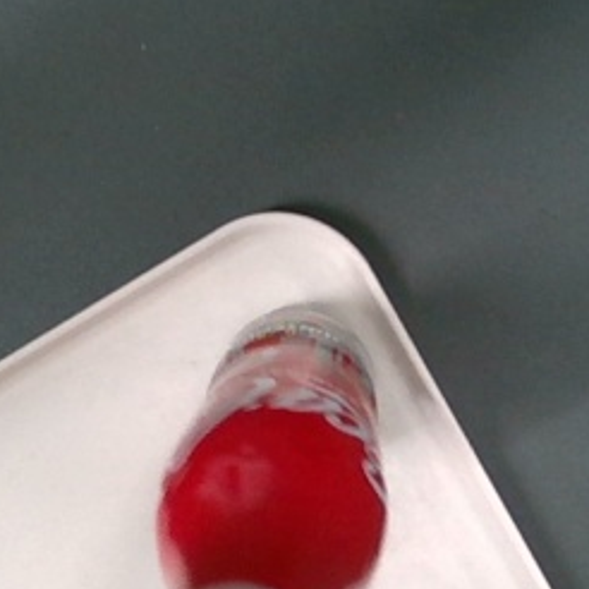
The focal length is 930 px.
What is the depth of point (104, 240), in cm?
29.6
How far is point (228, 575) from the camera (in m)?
0.16
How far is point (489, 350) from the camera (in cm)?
29.5
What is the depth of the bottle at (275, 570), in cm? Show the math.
Physical size ≈ 4.0 cm
Opposite edges: (164, 563), (368, 577)
Size in pixels = √((368 − 164)² + (577 − 563)²) = 204 px
Distance = focal length × physical size ÷ size in pixels = 930 × 4.0 ÷ 204 = 18.2 cm
